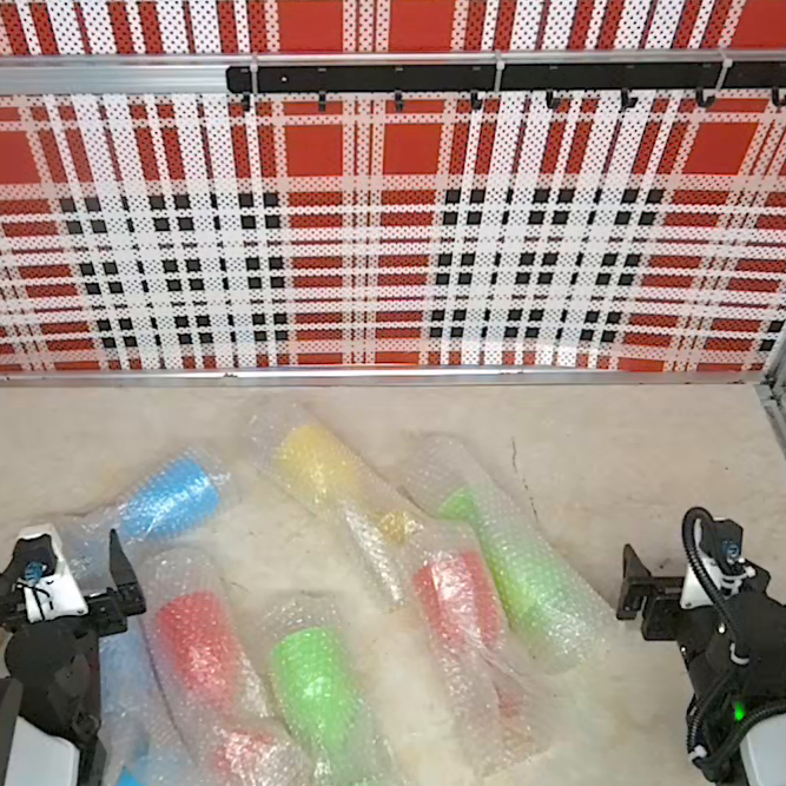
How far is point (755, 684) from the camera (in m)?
0.720
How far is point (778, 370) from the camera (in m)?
1.244
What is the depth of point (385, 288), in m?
1.189
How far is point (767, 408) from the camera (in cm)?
122.2
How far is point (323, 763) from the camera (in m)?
0.814
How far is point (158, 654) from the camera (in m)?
0.906
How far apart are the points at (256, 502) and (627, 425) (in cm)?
53.0
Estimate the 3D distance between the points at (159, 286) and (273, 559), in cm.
41.3
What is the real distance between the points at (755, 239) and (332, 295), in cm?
55.5
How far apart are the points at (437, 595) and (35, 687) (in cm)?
41.0
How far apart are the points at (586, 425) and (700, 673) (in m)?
0.478
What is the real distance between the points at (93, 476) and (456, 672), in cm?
53.6
